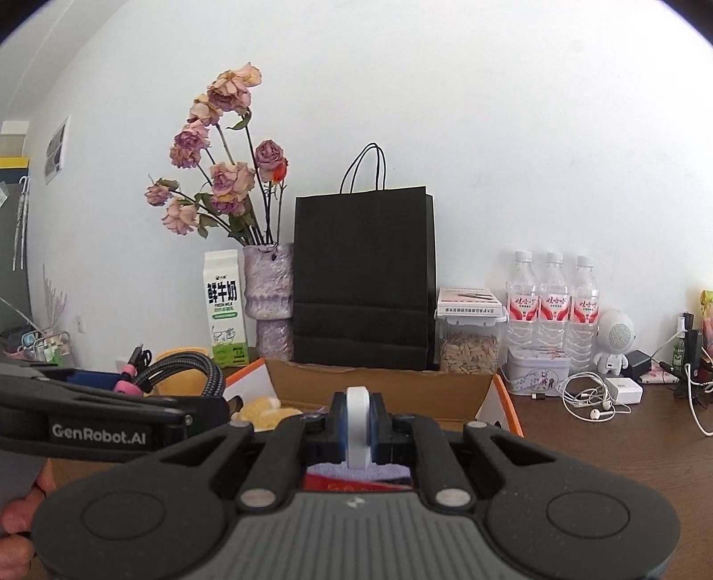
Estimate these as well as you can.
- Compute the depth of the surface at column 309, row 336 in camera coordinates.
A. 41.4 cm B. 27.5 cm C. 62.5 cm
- C
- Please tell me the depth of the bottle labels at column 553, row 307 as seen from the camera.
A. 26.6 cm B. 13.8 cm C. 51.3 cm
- C
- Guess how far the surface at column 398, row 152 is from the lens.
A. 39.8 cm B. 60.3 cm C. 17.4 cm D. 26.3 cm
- B
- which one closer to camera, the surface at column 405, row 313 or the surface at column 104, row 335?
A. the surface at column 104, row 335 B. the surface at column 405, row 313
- B
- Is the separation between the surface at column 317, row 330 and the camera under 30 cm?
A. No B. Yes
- A
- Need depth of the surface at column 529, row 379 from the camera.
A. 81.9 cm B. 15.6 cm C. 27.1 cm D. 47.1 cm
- D
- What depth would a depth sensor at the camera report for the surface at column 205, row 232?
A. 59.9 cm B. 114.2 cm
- A
